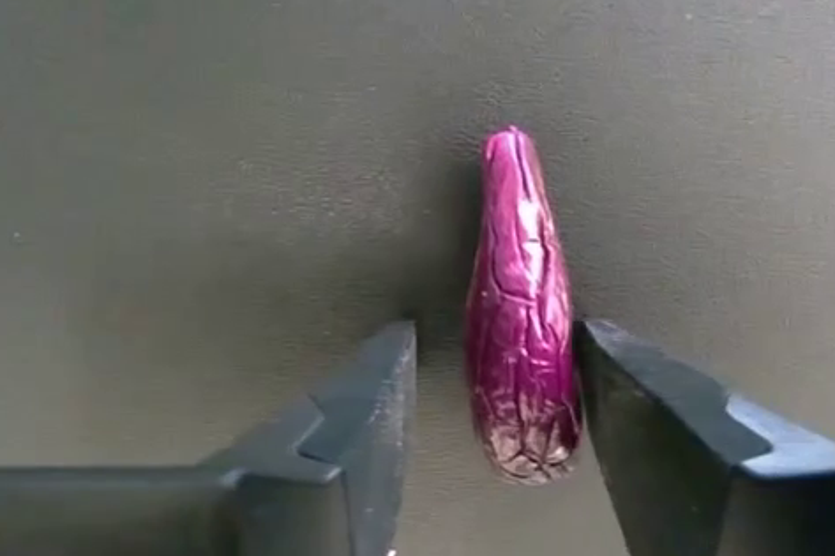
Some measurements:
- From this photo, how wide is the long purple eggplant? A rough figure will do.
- approximately 16 mm
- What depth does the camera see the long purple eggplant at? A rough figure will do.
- approximately 89 mm
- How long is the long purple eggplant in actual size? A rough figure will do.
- approximately 57 mm
